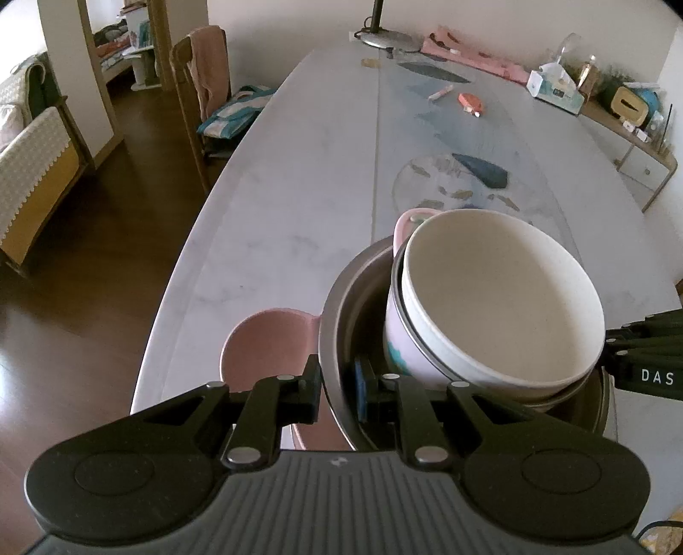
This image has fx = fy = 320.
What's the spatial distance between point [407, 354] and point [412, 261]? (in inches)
about 1.5 in

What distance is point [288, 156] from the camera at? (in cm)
about 39.6 cm

